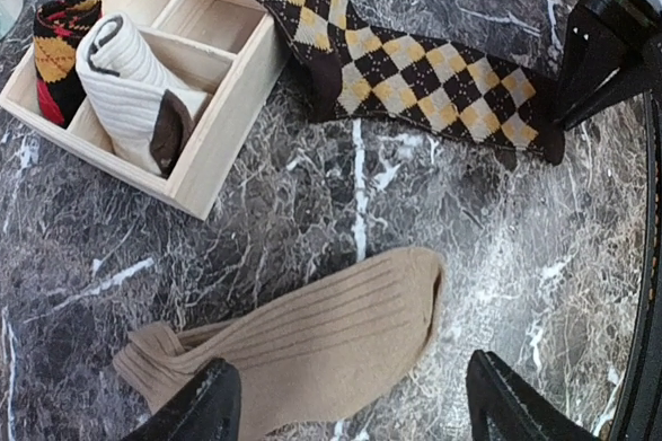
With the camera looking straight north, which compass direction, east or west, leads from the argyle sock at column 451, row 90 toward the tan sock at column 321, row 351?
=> west
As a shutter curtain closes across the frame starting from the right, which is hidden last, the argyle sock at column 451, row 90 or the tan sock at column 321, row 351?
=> the tan sock
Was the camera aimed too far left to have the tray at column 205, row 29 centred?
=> no
